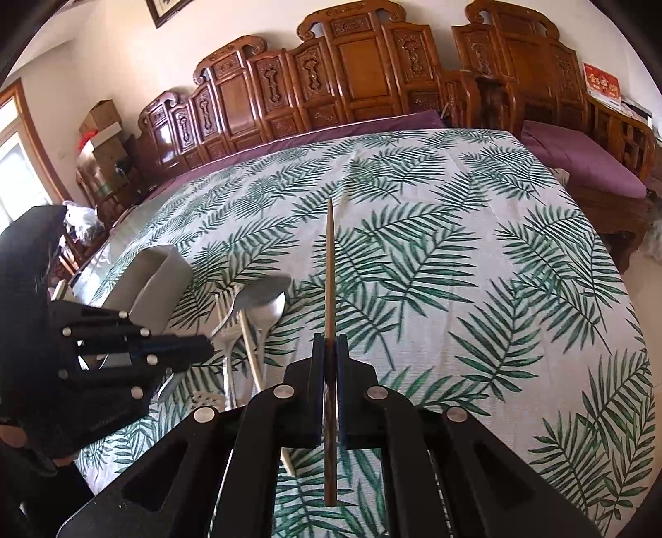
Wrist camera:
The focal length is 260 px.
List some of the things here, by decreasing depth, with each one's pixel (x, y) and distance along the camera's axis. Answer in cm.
1. carved wooden sofa: [357, 61]; 84.2 cm
2. purple seat cushion: [430, 119]; 81.9 cm
3. cardboard box: [150, 288]; 25.6 cm

